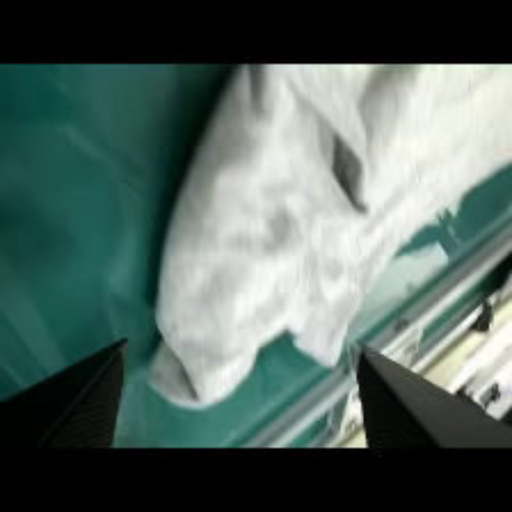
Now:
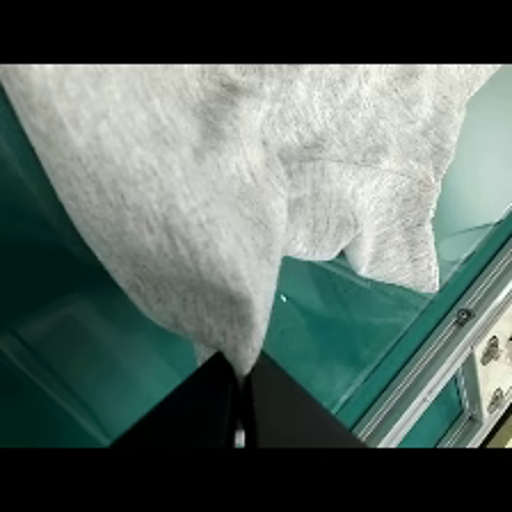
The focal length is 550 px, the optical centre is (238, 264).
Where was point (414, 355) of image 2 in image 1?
[311, 389]
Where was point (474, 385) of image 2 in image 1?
[340, 413]
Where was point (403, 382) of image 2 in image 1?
[298, 407]
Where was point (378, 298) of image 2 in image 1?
[303, 354]
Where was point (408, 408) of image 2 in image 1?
[297, 425]
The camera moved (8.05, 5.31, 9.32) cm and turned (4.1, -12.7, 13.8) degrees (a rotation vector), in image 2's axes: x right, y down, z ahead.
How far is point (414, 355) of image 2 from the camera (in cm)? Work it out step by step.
Same point in image 1: (311, 389)
Lens distortion: small
Corrected for the turn = (311, 389) rotated by (-4.1, 12.7, -13.8) degrees = (478, 402)
Parallax in x = 478 - 414 = 64 px
Pixels from centre = 478 - 238 = 240 px
Depth = (focal length * move right - pixels from centre * move ahead) / parallax = (550 * 8.05 - 240 * 9.32) / 64 = (4427.5 - 2236.8) / 64 = 2190.7 / 64 = 34.2 cm
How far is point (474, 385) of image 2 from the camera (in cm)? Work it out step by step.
Same point in image 1: (340, 413)
Lens distortion: small
Corrected for the turn = (340, 413) rotated by (-4.1, 12.7, -13.8) degrees = (519, 422)
Parallax in x = 519 - 474 = 45 px
Pixels from centre = 519 - 238 = 281 px
Depth = (focal length * move right - pixels from centre * move ahead) / parallax = (550 * 8.05 - 281 * 9.32) / 45 = (4427.5 - 2618.92) / 45 = 1808.58 / 45 = 40.2 cm
